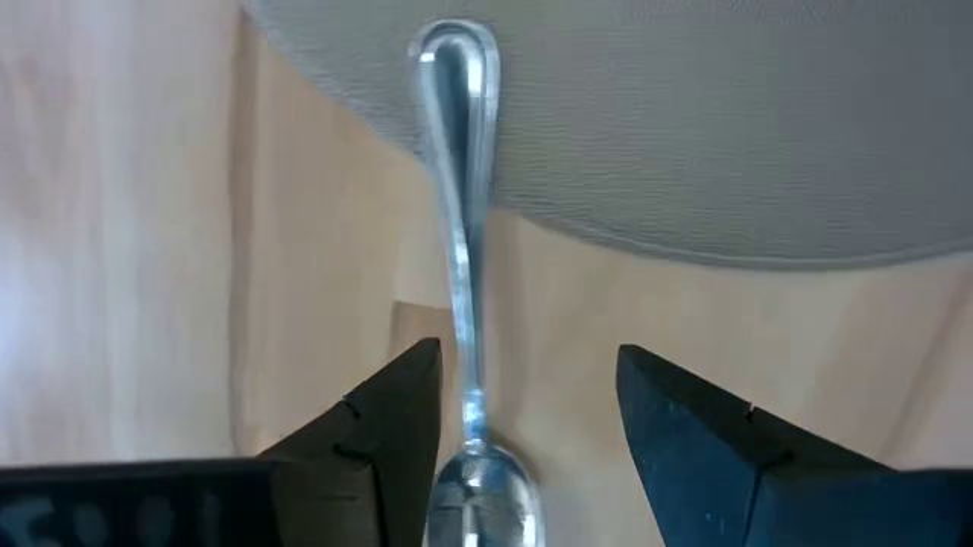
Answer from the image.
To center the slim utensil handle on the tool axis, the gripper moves 2 centimetres to the left and 7 centimetres up.
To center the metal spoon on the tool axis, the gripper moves 1 centimetre to the left and 7 centimetres down.
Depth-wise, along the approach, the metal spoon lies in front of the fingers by 3 centimetres.
